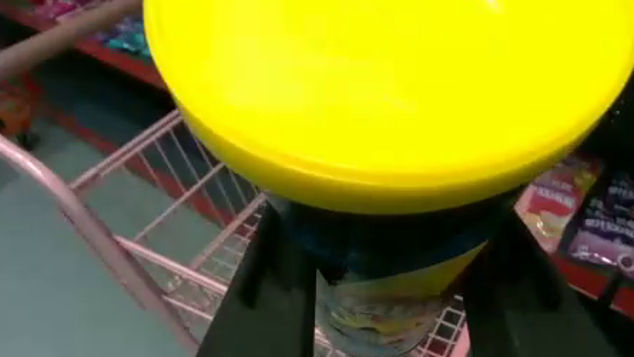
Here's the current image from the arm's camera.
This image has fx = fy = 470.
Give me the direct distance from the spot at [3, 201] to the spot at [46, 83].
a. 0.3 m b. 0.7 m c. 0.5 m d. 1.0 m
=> b
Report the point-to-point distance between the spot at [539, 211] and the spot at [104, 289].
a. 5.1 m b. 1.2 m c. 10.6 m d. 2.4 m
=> b
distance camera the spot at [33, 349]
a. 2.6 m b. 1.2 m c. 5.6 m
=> b
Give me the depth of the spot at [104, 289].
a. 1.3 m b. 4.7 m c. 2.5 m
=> a
